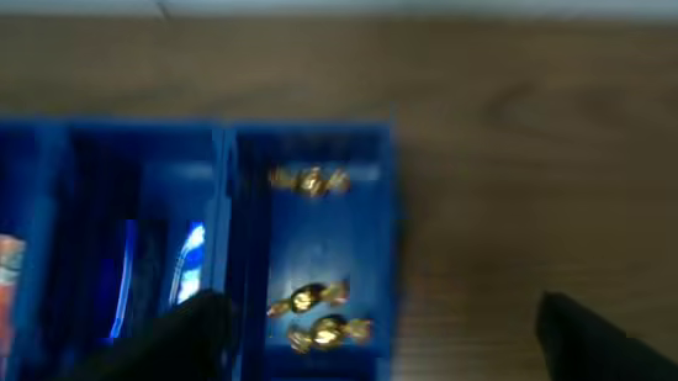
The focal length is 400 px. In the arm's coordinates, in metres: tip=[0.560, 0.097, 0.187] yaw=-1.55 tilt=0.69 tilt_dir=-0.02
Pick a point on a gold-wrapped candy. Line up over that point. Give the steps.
Gold-wrapped candy: pixel (317, 294)
Going straight down, the gripper lands at: (382, 268)
Gap right in the image ~ -0.045 m
Gap up in the image ~ -0.022 m
Image right, in the arm's axes = (cos(yaw), sin(yaw)) = (cos(-1.55), sin(-1.55)) = (0.021, -1.000)
Image up, in the arm's axes = (-sin(yaw), cos(yaw)) = (1.000, 0.021)
Move = gap right * image right + gap up * image up = -0.045 * (0.021, -1.000) + (-0.022) * (1.000, 0.021) = (-0.023, 0.045) m
New position = tip + move = (0.560, 0.097) + (-0.023, 0.045) = (0.537, 0.142) m
Distance to move = sqrt((-0.023)**2 + 0.045**2) = 0.051 m
Lined up before the move (within 0.02 m)? 0.051 >= 0.02, so no
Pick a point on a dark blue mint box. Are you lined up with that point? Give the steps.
Dark blue mint box: pixel (141, 207)
Going straight down, the gripper lands at: (382, 268)
Gap right in the image ~ -0.179 m
Gap up in the image ~ 0.037 m
Image right, in the arm's axes = (cos(yaw), sin(yaw)) = (cos(-1.55), sin(-1.55)) = (0.021, -1.000)
Image up, in the arm's axes = (-sin(yaw), cos(yaw)) = (1.000, 0.021)
Move = gap right * image right + gap up * image up = -0.179 * (0.021, -1.000) + 0.037 * (1.000, 0.021) = (0.033, 0.180) m
New position = tip + move = (0.560, 0.097) + (0.033, 0.180) = (0.593, 0.277) m
Distance to move = sqrt(0.033**2 + 0.180**2) = 0.183 m
Lined up (within 0.02 m)? 0.183 >= 0.02, so no
